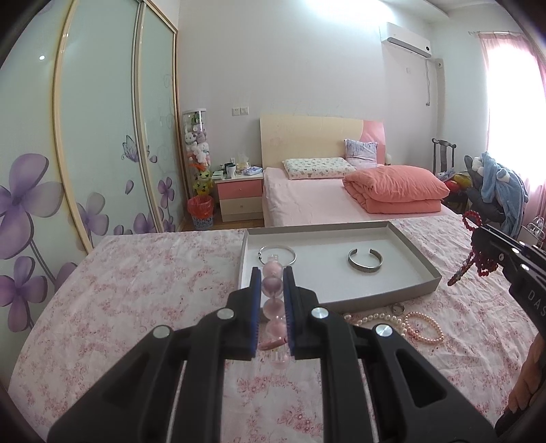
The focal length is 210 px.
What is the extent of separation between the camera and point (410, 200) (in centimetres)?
113.8

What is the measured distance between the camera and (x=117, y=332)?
0.217m

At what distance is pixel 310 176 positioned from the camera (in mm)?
1825

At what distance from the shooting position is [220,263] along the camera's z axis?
378 millimetres

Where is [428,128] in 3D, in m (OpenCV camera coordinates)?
(2.247, -1.348, 2.164)

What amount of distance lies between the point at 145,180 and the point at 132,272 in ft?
4.158

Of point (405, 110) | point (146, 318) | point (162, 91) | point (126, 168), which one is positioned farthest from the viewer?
point (405, 110)

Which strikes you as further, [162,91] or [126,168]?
[162,91]

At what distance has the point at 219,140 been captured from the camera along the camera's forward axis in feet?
6.859

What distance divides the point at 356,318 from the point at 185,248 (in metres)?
0.360

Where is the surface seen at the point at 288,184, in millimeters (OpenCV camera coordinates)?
(138, -311, 1724)

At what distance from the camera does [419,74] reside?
179.4 cm

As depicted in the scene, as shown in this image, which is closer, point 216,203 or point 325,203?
point 325,203

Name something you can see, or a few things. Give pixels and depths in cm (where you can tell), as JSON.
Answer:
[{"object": "thin silver bangle", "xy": [278, 255]}, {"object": "nightstand", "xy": [241, 199], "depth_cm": 204.1}, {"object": "silver cuff", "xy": [365, 261], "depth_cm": 36.2}, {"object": "small ring", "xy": [397, 309]}, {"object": "bed", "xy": [341, 201], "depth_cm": 141.1}, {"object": "pink bead bracelet", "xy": [273, 308]}]

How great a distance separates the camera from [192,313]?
0.890 feet

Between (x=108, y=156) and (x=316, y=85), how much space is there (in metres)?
2.080

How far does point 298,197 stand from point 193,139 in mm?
1223

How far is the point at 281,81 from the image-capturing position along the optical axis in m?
1.869
